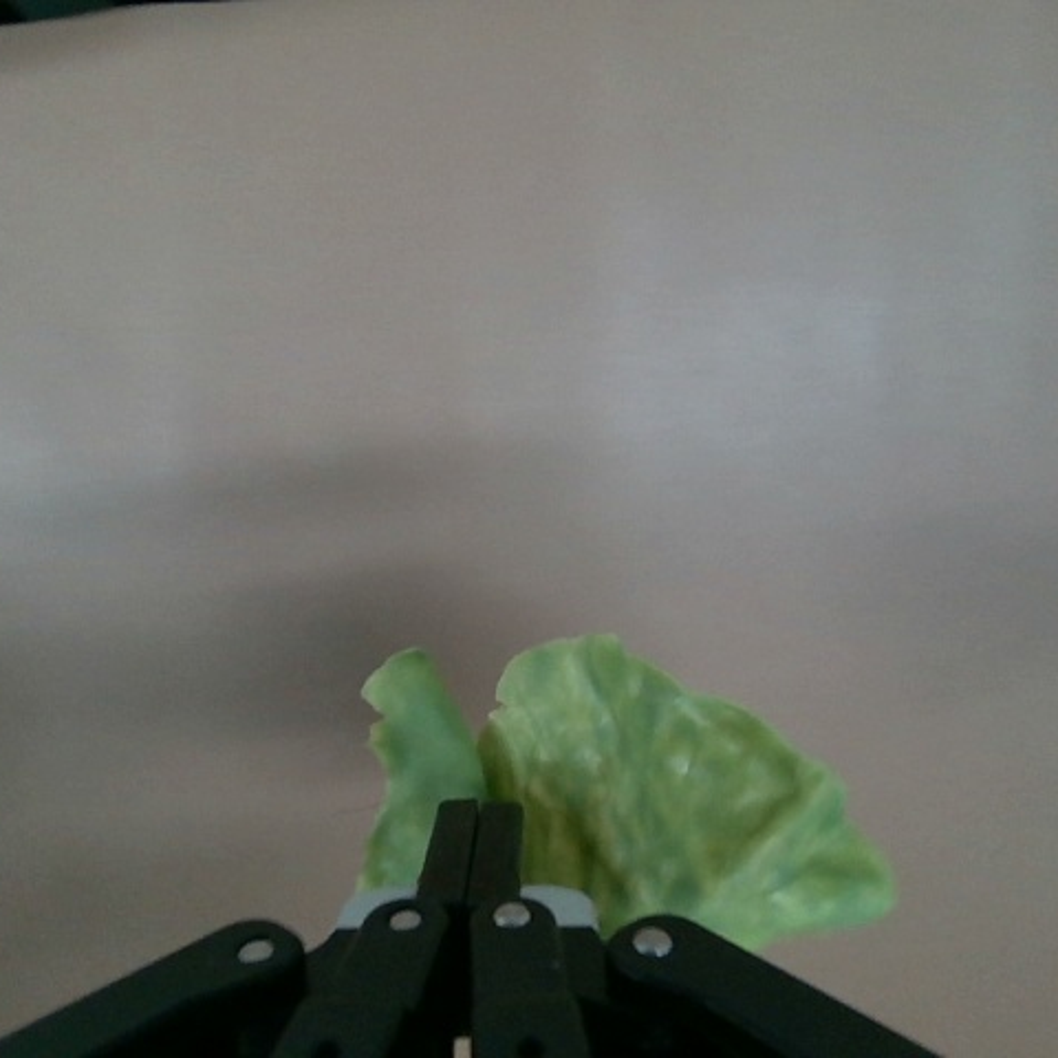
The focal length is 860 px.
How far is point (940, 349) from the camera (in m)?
0.421
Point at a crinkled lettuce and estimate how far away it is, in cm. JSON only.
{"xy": [675, 805], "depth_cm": 16.3}
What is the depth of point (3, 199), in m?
0.419
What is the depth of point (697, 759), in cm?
16.9
